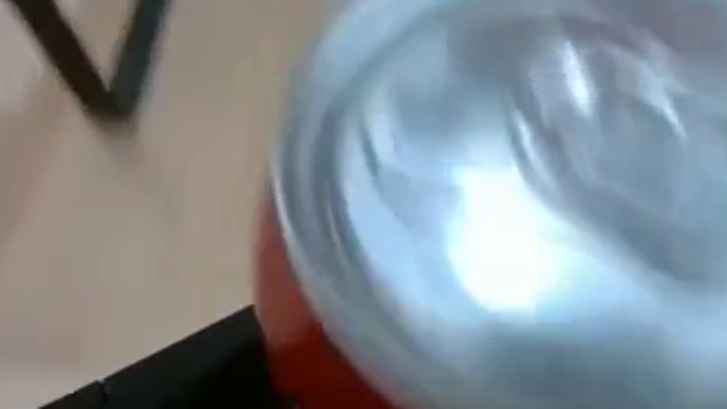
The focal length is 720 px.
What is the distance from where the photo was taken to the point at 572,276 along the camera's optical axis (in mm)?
71

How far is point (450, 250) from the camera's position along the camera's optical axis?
0.243 ft

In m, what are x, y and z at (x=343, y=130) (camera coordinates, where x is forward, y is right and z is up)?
(0.080, -0.002, 0.008)

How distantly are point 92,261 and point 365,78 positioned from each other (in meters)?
0.143

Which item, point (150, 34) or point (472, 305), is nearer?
point (472, 305)

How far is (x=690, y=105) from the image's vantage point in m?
0.075

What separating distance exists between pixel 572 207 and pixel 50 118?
0.646ft

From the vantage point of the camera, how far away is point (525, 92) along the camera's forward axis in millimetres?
78

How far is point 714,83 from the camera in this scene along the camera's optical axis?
0.075m

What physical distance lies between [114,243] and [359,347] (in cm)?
14.5

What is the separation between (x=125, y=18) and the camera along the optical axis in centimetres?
25.2

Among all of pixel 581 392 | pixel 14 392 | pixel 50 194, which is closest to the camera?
pixel 581 392

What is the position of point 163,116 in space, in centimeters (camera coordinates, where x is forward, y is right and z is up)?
(22.7, -5.8, 2.6)

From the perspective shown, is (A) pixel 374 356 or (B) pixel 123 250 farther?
(B) pixel 123 250

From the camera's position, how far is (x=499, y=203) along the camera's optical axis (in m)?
0.074

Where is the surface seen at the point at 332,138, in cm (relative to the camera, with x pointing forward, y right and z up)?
(8.0, -0.3, 0.7)

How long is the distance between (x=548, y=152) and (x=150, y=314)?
140 millimetres

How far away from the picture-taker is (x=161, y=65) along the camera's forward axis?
0.782 feet

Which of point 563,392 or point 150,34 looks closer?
point 563,392

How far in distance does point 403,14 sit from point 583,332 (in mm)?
41

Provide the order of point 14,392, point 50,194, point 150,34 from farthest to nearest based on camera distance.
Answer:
point 150,34 → point 50,194 → point 14,392

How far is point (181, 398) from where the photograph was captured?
0.077 metres
